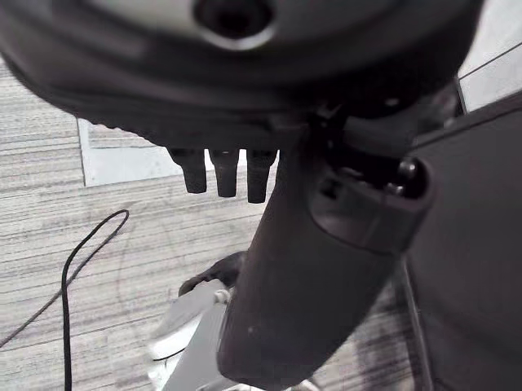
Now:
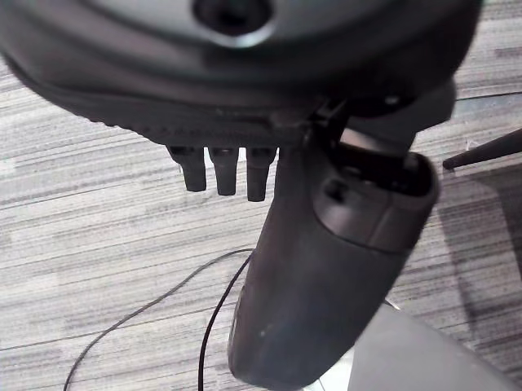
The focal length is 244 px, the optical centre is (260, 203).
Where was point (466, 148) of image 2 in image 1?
out of view
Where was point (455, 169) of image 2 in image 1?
out of view
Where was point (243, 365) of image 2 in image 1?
on the gripper
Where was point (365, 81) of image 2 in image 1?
on the gripper
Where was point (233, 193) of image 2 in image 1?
on the gripper
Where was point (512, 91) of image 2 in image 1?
out of view
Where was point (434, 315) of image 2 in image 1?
out of view
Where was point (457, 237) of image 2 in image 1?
out of view
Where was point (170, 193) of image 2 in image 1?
moved
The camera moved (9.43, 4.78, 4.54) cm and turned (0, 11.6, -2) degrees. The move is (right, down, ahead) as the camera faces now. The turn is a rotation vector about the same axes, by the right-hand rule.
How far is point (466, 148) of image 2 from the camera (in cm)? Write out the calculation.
Same point in image 1: out of view, so can't triangulate
Estimated depth ≈ 57.9 cm
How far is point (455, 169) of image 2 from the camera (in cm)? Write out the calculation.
Same point in image 1: out of view, so can't triangulate
Estimated depth ≈ 57.4 cm
